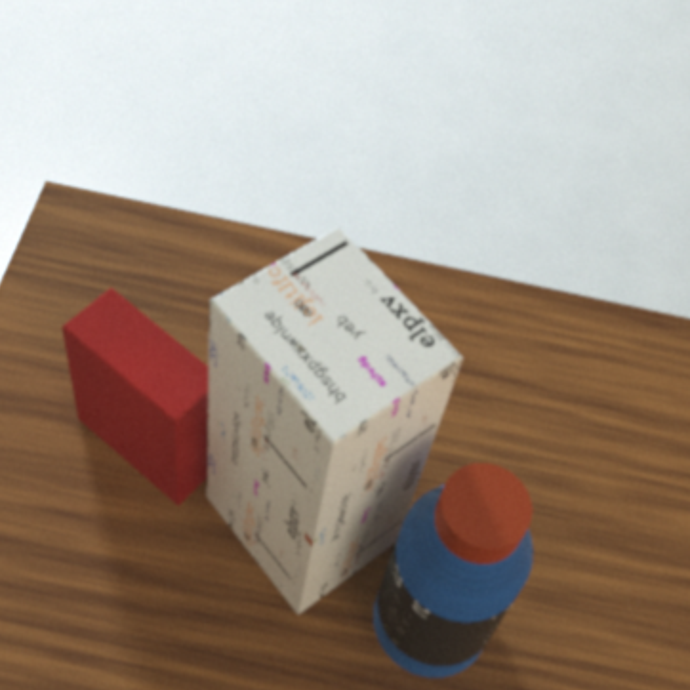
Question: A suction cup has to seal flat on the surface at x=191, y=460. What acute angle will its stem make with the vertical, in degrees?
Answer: approx. 90°

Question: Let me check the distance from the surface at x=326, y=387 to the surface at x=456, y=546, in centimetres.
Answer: approx. 7.1 centimeters

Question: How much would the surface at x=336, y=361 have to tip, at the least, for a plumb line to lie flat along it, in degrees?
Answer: approx. 90°

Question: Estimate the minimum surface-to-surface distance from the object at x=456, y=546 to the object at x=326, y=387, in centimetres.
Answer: approx. 1.0 centimeters

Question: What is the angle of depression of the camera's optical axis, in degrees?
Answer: approx. 57°

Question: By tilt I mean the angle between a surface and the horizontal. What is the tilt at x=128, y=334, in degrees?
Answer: approx. 0°

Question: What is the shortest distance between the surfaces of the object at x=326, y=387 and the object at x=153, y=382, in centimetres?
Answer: approx. 0.6 centimeters

